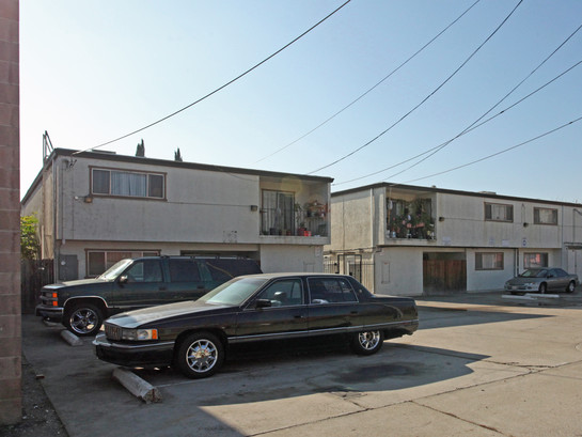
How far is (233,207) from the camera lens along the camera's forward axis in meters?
20.4

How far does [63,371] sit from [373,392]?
5.03m

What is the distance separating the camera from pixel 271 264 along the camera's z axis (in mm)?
21817

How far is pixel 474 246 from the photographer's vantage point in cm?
2862

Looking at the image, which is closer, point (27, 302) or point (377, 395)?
point (377, 395)

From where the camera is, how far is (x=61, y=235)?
16.9 meters

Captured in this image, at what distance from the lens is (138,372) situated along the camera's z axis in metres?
8.17

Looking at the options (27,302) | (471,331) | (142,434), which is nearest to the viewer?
(142,434)

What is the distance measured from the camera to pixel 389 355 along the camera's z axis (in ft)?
30.1

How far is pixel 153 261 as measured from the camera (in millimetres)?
12804

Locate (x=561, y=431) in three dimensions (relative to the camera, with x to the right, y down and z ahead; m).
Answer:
(2.62, 2.06, 5.04)

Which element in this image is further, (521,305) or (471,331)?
(521,305)

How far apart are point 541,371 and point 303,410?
3938mm

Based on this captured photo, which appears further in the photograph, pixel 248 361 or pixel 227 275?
pixel 227 275

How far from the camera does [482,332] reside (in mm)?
12007

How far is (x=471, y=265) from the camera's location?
2891 cm

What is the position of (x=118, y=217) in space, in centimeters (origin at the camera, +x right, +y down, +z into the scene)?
(-578, -4, 1797)

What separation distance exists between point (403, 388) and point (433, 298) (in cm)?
1854

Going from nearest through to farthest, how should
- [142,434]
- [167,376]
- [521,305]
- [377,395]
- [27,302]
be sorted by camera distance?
[142,434], [377,395], [167,376], [27,302], [521,305]

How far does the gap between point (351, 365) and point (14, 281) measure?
16.2ft

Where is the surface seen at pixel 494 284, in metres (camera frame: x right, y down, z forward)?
(11.69, 3.79, 29.90)

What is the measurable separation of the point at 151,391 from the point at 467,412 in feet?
12.1

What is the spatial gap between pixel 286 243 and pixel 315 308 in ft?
42.9
